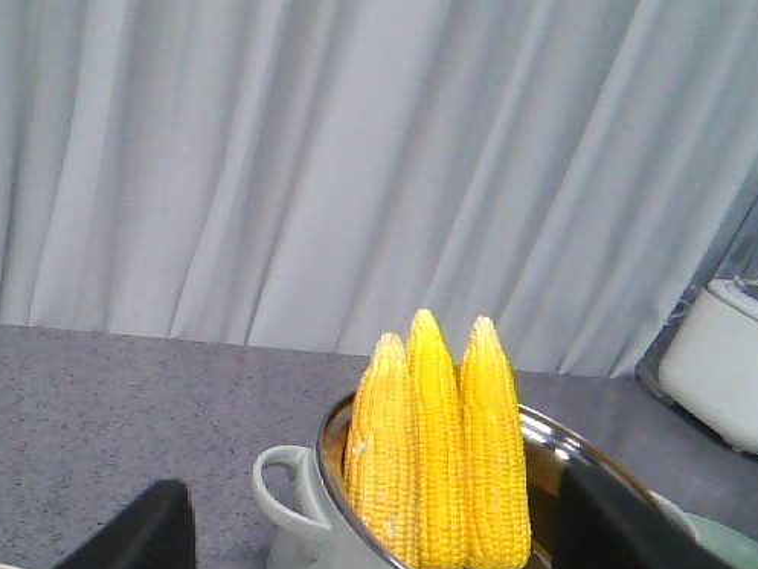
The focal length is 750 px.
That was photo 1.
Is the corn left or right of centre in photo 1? right
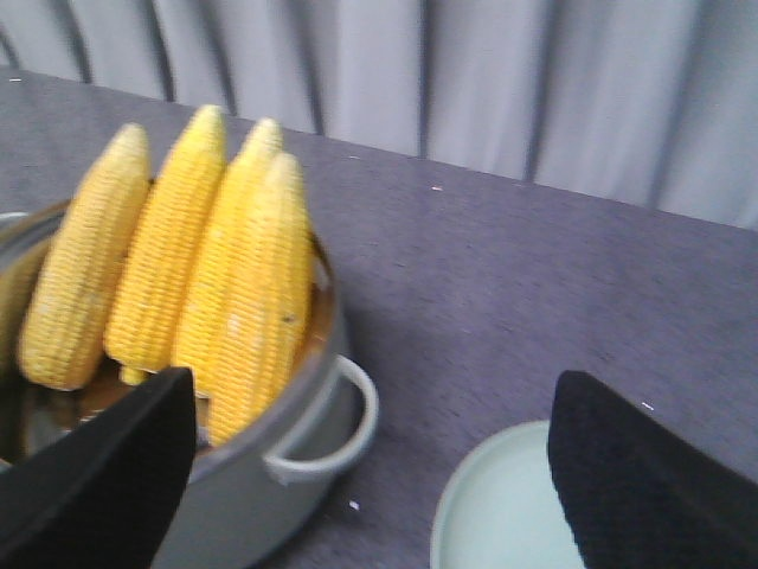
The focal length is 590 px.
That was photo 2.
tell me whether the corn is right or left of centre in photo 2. left
